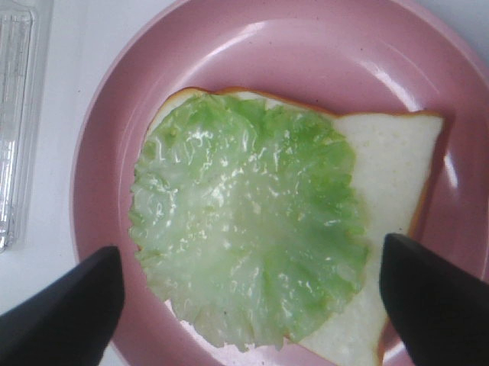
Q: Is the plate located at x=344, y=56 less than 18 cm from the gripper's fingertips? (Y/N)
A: Y.
